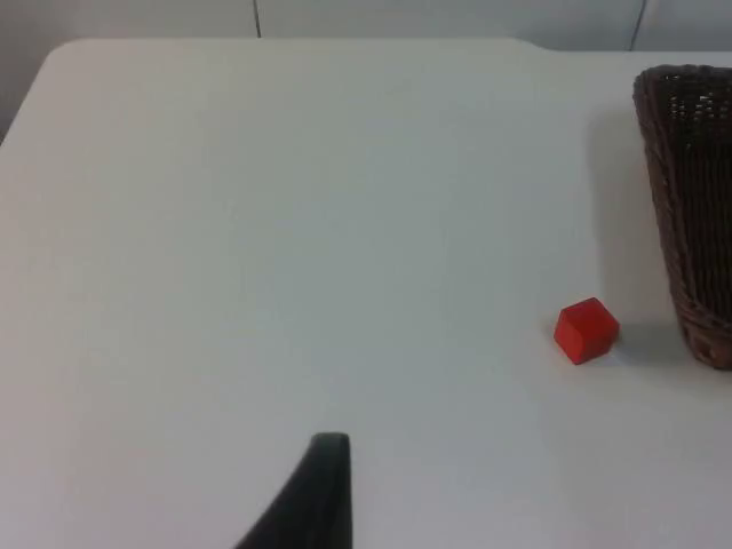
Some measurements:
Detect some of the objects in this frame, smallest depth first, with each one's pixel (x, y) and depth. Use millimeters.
red cube: [586, 329]; 462 mm
brown wicker basket: [684, 113]; 607 mm

